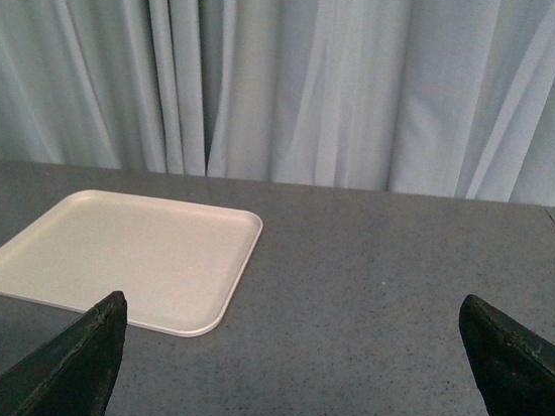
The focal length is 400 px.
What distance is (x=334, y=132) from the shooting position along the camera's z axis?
0.602m

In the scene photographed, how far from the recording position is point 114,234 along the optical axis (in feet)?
1.787

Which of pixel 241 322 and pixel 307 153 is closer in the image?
pixel 241 322

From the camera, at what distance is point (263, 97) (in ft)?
2.007

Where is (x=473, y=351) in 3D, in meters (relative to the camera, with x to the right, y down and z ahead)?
(0.046, 0.034, 0.095)

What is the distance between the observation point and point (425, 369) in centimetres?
36.6

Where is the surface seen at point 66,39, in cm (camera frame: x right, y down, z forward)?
(-31.9, -25.5, 59.4)

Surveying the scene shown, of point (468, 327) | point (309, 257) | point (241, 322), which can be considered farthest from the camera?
point (309, 257)

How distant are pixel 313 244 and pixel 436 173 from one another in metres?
0.225

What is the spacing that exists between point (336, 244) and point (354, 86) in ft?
0.732

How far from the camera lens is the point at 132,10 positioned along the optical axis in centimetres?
55.9

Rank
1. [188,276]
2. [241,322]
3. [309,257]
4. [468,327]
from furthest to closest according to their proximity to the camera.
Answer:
[309,257] > [188,276] > [241,322] > [468,327]

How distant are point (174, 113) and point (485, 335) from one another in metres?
0.620

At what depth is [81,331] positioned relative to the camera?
79mm

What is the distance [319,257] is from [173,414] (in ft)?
0.837

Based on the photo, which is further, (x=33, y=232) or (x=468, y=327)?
(x=33, y=232)

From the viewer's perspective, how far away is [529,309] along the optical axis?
43.4 centimetres

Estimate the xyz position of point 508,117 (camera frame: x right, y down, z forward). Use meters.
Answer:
(0.300, -0.118, 0.535)

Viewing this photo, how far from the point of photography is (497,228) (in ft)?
1.880

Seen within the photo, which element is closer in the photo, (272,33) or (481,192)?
(272,33)

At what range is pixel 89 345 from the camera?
77 mm

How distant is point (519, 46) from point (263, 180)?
402mm

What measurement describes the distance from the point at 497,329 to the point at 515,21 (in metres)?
0.518
